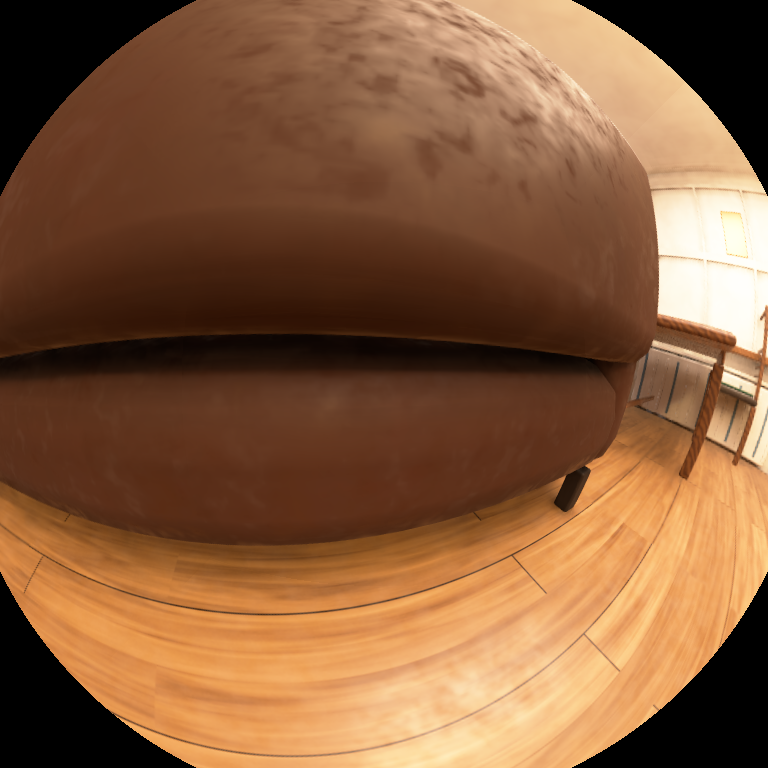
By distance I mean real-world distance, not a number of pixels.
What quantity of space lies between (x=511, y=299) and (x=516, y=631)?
1.820 ft

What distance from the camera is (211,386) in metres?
0.21

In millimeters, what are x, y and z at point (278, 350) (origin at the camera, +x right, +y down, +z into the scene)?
(-108, -34, 246)

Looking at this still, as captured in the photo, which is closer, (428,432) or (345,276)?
(345,276)

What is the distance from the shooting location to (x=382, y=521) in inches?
11.18

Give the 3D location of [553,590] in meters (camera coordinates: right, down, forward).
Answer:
(0.369, 0.450, 0.344)

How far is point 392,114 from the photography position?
111mm

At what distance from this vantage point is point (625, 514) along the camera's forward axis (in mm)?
513

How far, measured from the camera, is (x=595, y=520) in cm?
52.6

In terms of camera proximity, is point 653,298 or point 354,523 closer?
point 354,523

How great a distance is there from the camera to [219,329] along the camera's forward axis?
179 mm

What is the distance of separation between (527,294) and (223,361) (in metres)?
0.30

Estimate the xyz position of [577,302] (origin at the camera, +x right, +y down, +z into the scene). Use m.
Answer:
(0.214, -0.090, 0.219)

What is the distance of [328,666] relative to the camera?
0.22m

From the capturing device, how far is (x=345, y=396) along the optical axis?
9.59 inches

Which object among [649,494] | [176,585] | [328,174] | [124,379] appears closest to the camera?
[328,174]

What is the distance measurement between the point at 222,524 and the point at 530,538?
681 mm

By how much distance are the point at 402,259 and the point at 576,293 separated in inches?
8.06

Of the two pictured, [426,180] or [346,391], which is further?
[346,391]

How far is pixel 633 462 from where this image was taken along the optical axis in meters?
0.81

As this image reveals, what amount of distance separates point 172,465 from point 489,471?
0.37 m

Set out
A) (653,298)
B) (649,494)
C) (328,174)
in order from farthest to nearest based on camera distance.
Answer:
(649,494) > (653,298) > (328,174)

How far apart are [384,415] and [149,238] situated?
9.75 inches
